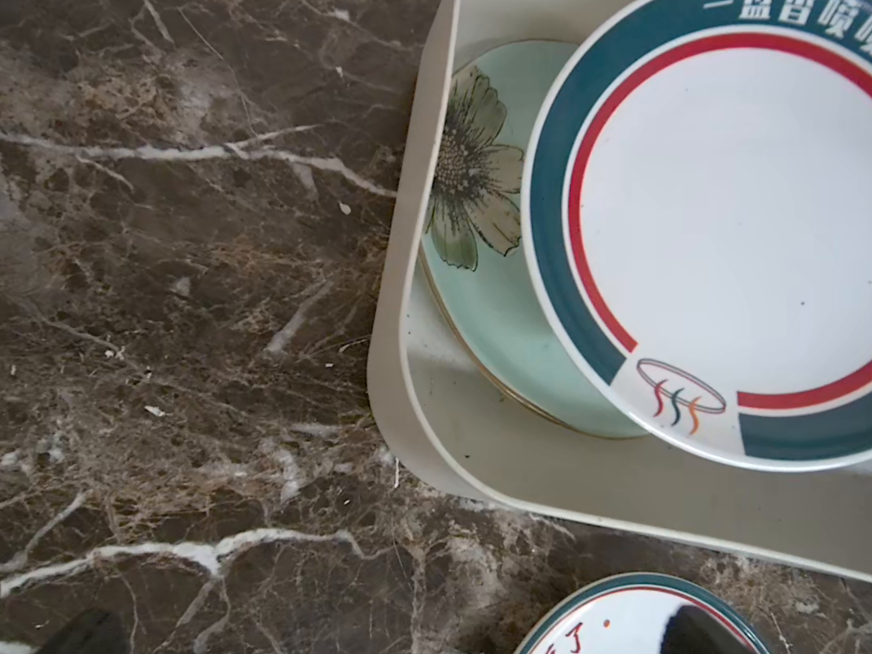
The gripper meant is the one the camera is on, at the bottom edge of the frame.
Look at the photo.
- How far is the green-rimmed plate at [768, 296] from where the picture was taken?
- About 21.2 cm
- Does the end effector have to travel left to line up with the green-rimmed plate at [768, 296]?
- No
- From the jaws, how far left or right is the pale teal plate at [475, 265]?
- Right 4.4 cm
- What forward distance along the approach axis separates the fingertips from the pale teal plate at [475, 265]?
- About 18.7 cm
